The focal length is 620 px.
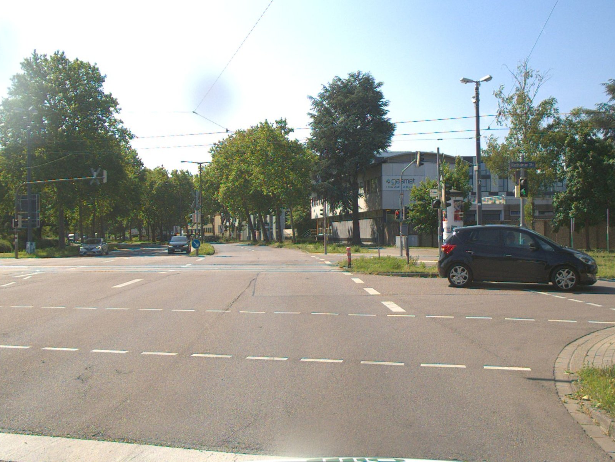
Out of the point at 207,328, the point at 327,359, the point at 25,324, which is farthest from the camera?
the point at 25,324

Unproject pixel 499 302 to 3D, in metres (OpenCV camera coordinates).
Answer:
(4.05, 1.43, 13.01)

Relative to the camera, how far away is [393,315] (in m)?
11.2

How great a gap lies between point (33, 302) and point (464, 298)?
9.50 m

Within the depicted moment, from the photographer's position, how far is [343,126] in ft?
212

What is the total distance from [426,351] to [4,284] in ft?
51.1

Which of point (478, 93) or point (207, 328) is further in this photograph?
point (478, 93)

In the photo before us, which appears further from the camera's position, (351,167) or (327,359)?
(351,167)

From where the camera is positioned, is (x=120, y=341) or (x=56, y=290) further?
(x=56, y=290)

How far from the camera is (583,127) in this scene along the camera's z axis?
46002mm

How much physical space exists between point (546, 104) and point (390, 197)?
2290 cm

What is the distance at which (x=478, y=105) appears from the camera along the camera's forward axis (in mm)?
39344

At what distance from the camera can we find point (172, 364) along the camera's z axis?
281 inches

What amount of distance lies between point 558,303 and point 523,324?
11.1 ft

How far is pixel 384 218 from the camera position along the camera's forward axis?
6811cm

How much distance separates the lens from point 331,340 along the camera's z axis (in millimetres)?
8662

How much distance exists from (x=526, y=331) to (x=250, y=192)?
70.3 m

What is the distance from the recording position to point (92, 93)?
60.5 meters

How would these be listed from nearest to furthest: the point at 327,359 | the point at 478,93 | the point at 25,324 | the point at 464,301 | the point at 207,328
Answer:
the point at 327,359 < the point at 207,328 < the point at 25,324 < the point at 464,301 < the point at 478,93

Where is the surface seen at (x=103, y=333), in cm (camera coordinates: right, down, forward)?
(-305, 146, 938)

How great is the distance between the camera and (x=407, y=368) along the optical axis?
6.90 metres

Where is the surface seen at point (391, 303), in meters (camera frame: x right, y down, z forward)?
(1.75, 1.44, 12.94)

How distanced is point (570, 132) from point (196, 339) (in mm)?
39752
